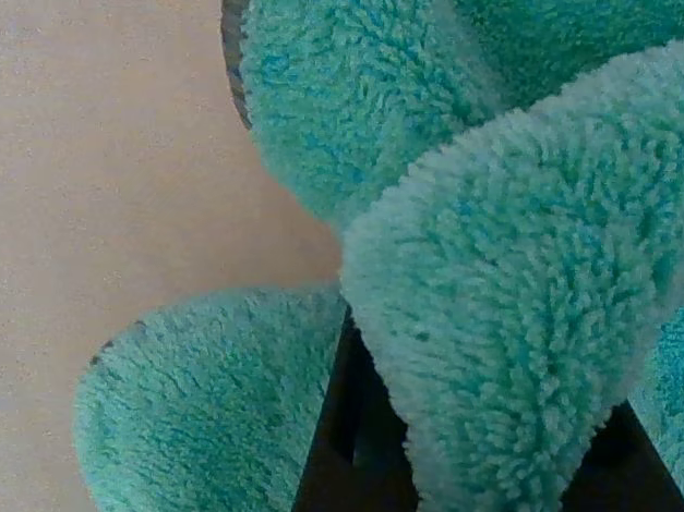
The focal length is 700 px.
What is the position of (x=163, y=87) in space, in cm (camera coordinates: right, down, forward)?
(-5.3, -5.0, 21.6)

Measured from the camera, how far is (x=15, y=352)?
6.51 inches

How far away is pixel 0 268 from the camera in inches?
6.89

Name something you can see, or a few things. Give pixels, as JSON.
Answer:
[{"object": "fluffy teal cloth", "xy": [531, 160]}]

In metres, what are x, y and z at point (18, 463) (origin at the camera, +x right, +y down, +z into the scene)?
(-0.069, 0.044, 0.153)

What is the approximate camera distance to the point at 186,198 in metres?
0.197

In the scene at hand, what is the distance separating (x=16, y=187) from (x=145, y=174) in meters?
0.032

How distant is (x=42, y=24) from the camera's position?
0.714ft

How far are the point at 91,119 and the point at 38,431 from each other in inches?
3.55

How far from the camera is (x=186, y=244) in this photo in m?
0.190

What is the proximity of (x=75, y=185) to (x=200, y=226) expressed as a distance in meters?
0.034

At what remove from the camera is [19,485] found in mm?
151

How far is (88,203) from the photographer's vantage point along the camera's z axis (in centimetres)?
19.0

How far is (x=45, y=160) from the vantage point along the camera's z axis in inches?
7.63
